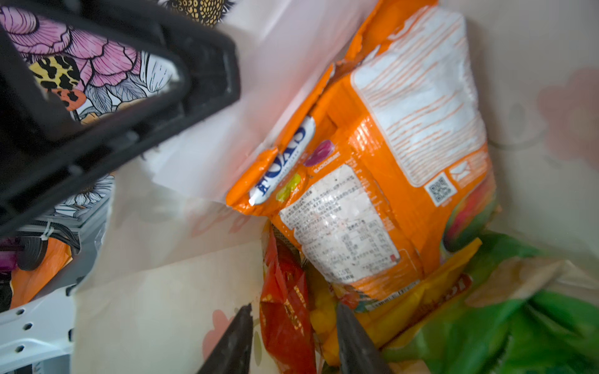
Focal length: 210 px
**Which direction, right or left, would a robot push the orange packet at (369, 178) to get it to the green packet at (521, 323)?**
Right

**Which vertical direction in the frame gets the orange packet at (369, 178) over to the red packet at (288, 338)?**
Down

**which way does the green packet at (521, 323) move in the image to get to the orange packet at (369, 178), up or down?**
Up

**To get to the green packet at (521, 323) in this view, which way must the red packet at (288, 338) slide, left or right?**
Right

